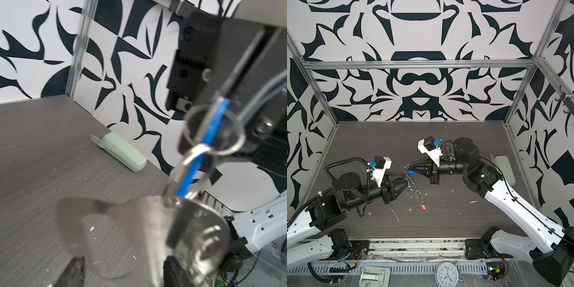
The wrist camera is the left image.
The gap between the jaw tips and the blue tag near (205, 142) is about 2.8 inches.
